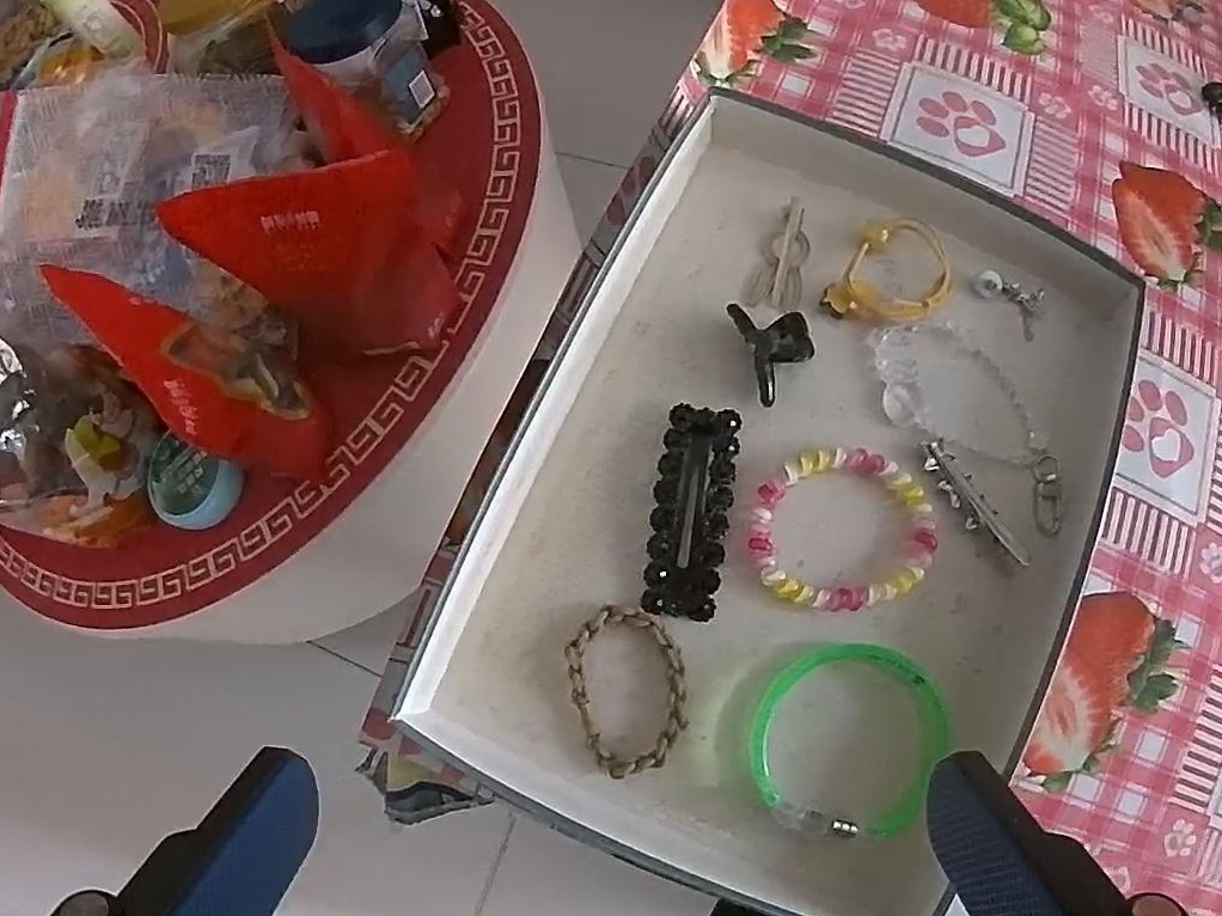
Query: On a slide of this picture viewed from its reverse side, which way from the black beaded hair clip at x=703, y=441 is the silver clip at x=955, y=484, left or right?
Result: left
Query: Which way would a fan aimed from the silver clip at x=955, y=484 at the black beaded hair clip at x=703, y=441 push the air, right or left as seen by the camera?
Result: left
